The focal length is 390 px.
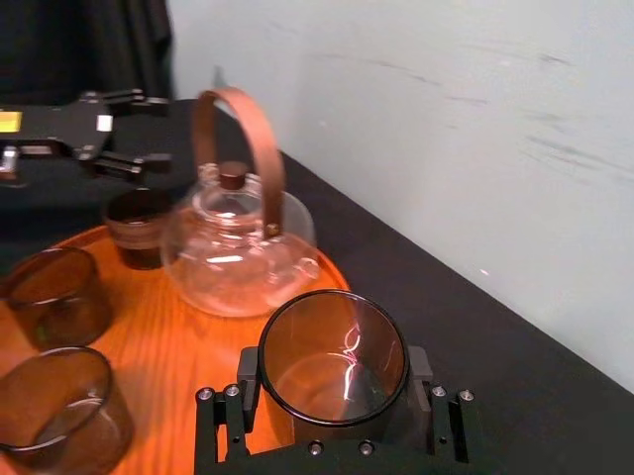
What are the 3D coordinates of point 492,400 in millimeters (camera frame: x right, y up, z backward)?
(136, -123, -303)

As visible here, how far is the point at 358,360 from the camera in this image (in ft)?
0.679

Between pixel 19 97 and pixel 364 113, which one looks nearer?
pixel 364 113

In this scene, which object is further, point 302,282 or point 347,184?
point 347,184

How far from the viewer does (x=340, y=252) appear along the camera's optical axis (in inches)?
17.40

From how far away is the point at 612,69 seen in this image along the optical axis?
10.29 inches

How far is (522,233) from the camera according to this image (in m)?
0.353

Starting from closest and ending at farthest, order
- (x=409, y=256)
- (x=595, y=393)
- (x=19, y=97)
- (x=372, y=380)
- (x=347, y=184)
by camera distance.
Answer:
(x=372, y=380) < (x=595, y=393) < (x=409, y=256) < (x=347, y=184) < (x=19, y=97)

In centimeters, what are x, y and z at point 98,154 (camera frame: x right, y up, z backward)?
(-19.4, 7.8, -34.0)

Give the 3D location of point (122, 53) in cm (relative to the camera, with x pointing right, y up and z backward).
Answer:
(-44.7, 43.2, -87.8)

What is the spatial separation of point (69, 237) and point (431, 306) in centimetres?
40.1

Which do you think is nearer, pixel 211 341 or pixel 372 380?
pixel 372 380

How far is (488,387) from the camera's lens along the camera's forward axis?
31.2 cm

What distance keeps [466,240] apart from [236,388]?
1.053 feet

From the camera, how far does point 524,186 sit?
1.108ft

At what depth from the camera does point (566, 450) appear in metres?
0.274

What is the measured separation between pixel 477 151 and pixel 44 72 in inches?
37.26

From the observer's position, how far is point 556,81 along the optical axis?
0.954ft

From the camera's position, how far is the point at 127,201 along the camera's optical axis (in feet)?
1.330

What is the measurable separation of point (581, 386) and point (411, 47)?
0.342 metres

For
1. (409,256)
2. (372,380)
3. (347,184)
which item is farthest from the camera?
(347,184)

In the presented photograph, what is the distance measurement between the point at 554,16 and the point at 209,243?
1.017ft

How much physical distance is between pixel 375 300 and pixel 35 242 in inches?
14.76
